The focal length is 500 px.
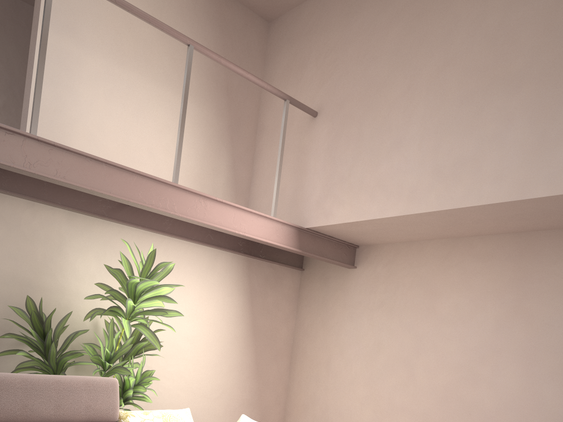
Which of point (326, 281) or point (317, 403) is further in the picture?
point (326, 281)

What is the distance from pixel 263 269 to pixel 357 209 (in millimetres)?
1339

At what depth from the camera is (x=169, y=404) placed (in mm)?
4001

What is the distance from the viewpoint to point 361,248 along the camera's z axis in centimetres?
465

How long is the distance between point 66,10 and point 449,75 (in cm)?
269

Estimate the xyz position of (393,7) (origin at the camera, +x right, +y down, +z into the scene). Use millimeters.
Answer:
(819, -1430, 4166)

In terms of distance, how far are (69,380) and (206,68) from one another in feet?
9.99

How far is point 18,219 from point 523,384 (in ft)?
11.7

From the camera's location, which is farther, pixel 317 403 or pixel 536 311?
pixel 317 403

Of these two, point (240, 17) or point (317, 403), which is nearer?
point (317, 403)

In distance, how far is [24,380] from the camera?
2.54 metres

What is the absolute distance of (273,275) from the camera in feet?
16.2

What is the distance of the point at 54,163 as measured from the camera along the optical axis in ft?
9.99

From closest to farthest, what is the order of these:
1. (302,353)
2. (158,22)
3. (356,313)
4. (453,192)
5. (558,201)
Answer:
(558,201) < (453,192) < (158,22) < (356,313) < (302,353)

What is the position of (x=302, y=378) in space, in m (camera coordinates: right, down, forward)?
(0.21, 1.61, 4.75)

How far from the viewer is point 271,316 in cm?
484

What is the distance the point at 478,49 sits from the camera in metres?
3.48

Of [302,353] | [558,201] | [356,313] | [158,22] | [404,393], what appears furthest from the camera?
[302,353]

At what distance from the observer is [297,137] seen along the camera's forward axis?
15.2 ft

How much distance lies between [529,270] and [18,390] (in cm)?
325

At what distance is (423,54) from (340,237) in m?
1.48

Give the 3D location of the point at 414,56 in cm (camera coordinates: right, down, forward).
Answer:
(93, -103, 387)

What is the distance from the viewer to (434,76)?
3690 mm
